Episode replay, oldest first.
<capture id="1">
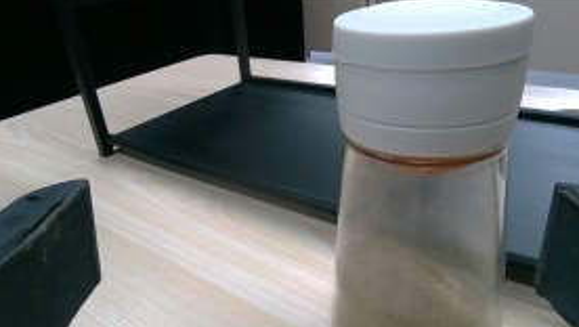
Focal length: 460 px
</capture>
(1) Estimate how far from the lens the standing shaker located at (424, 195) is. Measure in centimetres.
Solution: 13.4 centimetres
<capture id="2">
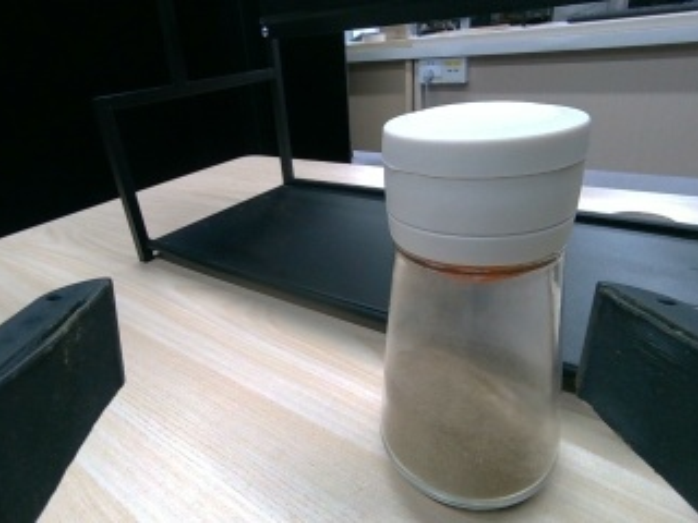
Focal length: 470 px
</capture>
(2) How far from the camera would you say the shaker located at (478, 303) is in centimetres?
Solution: 13.8 centimetres
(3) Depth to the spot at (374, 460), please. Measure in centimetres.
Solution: 19.2 centimetres
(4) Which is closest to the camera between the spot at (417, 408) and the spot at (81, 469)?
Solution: the spot at (417, 408)
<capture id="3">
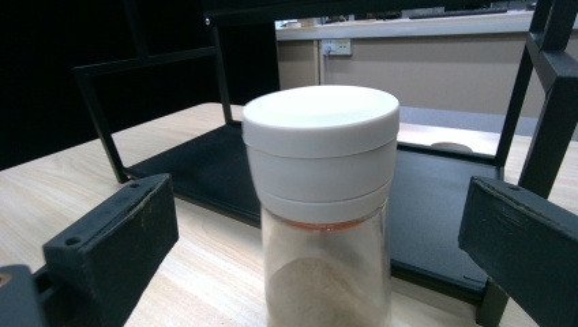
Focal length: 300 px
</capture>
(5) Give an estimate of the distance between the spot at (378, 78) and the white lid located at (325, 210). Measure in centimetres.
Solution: 166.0 centimetres
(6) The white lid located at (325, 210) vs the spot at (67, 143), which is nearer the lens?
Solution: the white lid located at (325, 210)
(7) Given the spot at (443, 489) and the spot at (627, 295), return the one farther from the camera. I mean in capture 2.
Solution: the spot at (443, 489)
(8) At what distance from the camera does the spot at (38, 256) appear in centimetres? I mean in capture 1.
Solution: 6.9 centimetres
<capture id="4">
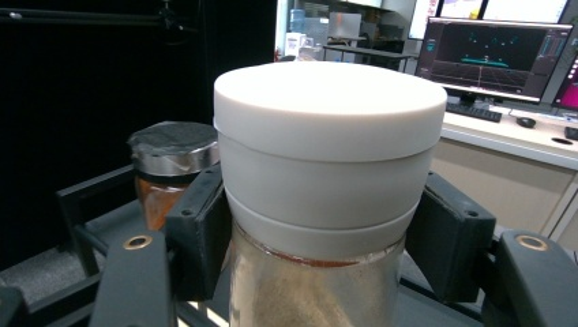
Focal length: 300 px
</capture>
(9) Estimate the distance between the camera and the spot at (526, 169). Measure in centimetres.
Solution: 120.1 centimetres
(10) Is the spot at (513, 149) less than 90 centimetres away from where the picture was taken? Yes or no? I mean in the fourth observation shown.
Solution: no
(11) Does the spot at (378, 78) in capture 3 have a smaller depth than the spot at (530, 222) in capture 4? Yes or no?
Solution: no
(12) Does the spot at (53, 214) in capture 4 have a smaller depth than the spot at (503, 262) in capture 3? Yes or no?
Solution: no
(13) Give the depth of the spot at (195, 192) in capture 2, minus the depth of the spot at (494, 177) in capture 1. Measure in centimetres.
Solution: 39.9 centimetres
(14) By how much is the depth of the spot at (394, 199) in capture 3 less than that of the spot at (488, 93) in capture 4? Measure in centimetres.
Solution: 138.6 centimetres
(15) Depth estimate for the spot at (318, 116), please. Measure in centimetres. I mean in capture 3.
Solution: 9.1 centimetres
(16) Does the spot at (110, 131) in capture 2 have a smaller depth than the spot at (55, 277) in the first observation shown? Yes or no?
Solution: no
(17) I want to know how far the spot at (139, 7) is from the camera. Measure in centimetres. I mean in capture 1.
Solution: 135.7 centimetres
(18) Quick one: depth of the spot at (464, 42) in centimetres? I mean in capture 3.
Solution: 131.6 centimetres
